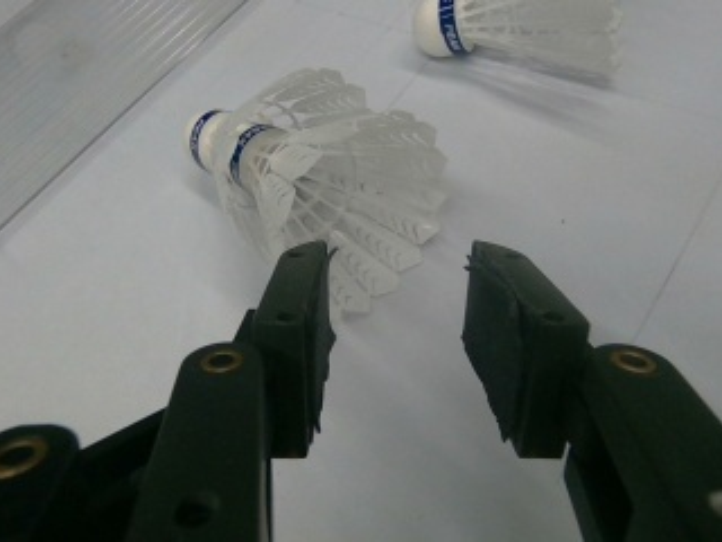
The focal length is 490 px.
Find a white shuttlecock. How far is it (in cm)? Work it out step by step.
Position in the image: (450, 32)
Edge pixels: (416, 38), (614, 38)
Apparent size = 614 - 416 = 198 px
True size ≈ 7.6 cm
Depth = focal length × true size / apparent size = 490 × 7.6 / 198 = 18.8 cm
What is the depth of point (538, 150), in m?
0.180
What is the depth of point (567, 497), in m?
0.127
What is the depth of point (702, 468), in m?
0.053
